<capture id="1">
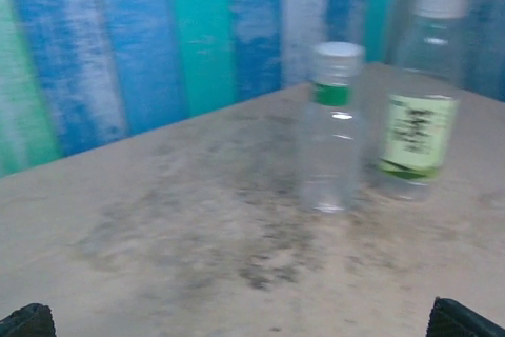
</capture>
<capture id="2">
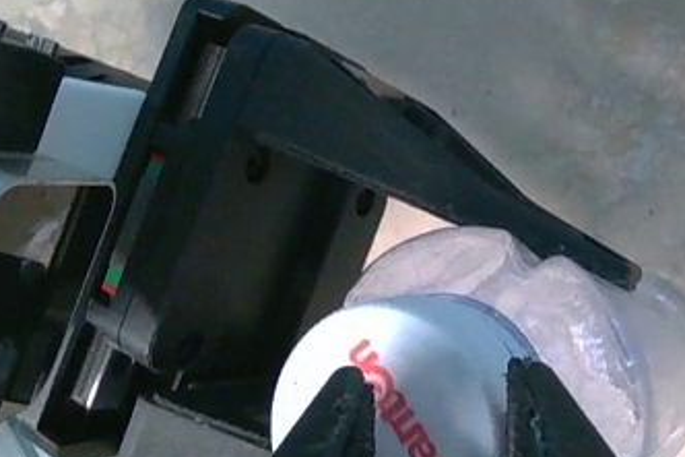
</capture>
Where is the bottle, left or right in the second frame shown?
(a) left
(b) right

b

